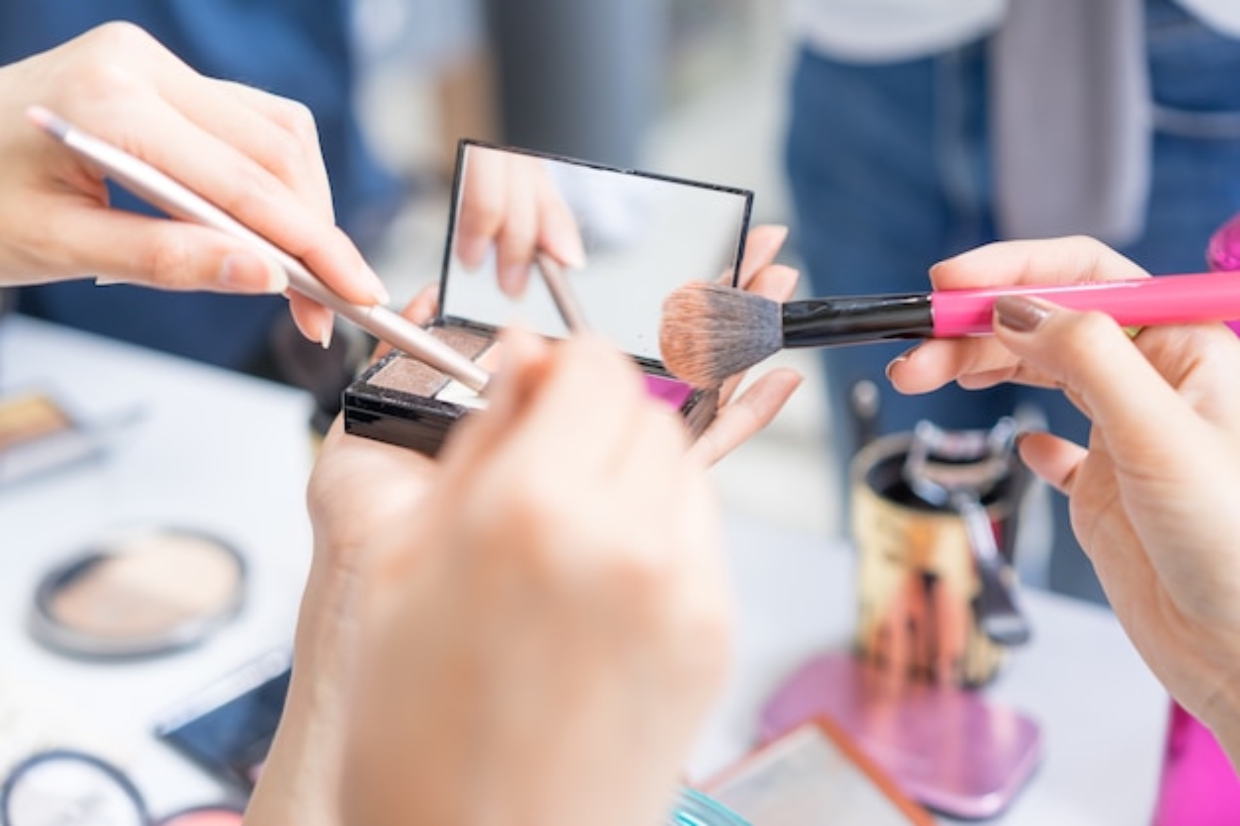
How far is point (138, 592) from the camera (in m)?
0.64
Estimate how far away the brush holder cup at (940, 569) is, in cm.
56.2
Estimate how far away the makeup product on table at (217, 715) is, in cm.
55.1
